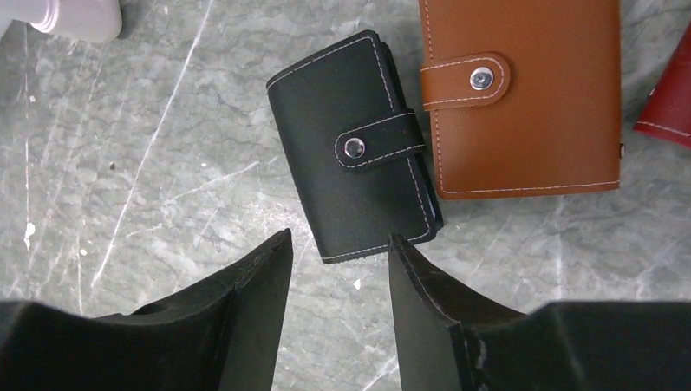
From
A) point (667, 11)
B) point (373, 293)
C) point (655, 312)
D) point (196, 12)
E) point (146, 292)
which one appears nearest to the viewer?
point (655, 312)

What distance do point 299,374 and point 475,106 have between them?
0.21m

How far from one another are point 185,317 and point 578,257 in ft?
0.59

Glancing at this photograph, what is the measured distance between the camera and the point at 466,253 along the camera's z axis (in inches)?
7.81

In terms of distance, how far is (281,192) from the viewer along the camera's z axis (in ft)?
0.79

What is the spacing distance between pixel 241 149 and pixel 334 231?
0.308 feet

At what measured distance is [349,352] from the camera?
239 millimetres

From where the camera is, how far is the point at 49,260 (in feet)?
1.20

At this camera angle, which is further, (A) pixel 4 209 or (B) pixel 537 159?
(A) pixel 4 209

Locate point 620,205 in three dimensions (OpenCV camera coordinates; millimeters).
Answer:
(124, 5, 166)

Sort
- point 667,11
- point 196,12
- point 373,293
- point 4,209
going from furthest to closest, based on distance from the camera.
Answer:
1. point 4,209
2. point 196,12
3. point 373,293
4. point 667,11

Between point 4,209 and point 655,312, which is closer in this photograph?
point 655,312

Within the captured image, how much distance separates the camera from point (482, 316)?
68 mm

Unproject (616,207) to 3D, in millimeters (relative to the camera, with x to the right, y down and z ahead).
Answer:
(123, 6, 167)

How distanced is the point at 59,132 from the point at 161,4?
0.522 ft

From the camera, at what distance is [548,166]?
15.6 cm

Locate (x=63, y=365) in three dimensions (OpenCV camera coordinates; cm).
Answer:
(-2.8, 1.7, 3.7)

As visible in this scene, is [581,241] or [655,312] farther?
[581,241]

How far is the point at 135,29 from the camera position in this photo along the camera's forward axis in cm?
27.0

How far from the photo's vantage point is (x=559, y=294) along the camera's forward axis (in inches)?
7.18

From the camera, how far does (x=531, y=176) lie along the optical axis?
15.9 centimetres

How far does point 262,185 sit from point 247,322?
0.546 feet

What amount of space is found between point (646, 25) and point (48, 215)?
1.509 feet
